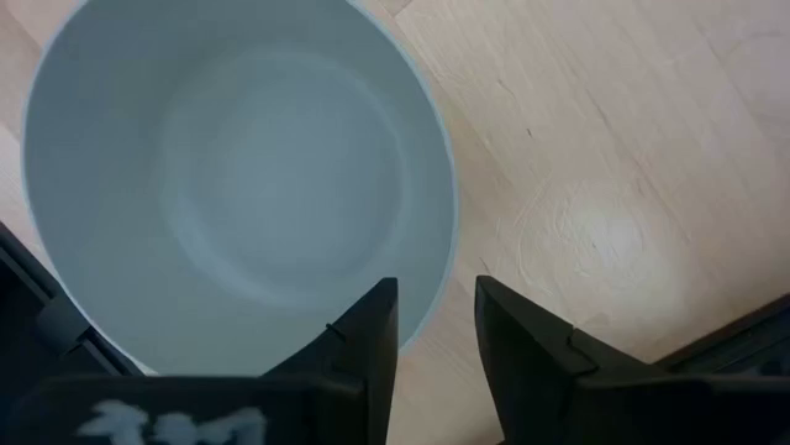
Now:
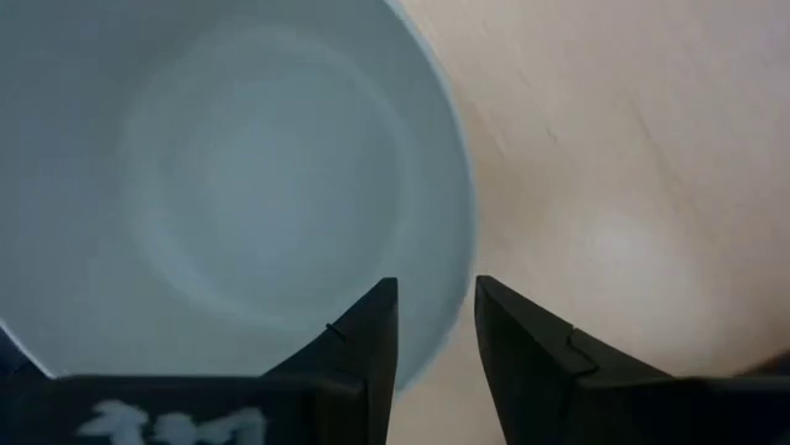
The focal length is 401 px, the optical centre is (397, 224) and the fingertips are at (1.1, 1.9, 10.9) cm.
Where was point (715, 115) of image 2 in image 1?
[667, 111]
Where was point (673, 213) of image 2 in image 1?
[636, 196]
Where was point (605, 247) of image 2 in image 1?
[580, 227]
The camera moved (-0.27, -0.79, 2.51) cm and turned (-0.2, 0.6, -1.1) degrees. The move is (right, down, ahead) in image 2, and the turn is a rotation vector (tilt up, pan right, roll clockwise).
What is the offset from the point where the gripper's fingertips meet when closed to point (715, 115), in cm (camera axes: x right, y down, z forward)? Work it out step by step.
In image 1: (667, 111)
Lens distortion: small
Corrected for the turn = (667, 111) rotated by (0.2, -0.6, 1.1) degrees = (663, 115)
Shift in x = 663 − 715 = -52 px
Pixels from centre = 663 − 397 = 266 px
Depth = (focal length × move right − pixels from centre × move ahead) / shift = (401 × (-0.27) − 266 × 2.51) / (-52) = (-108.27 − 667.66) / (-52) = -775.93 / (-52) = 14.9 cm
Right of the camera ≈ 12.0 cm
Down from the camera ≈ -4.1 cm
From the fingertips = (right, down, depth) − fingertips = (12.0, -4.1, 14.9) − (1.1, 1.9, 10.9) = (10.9, -6.0, 4.0) cm
Between the fingers? no
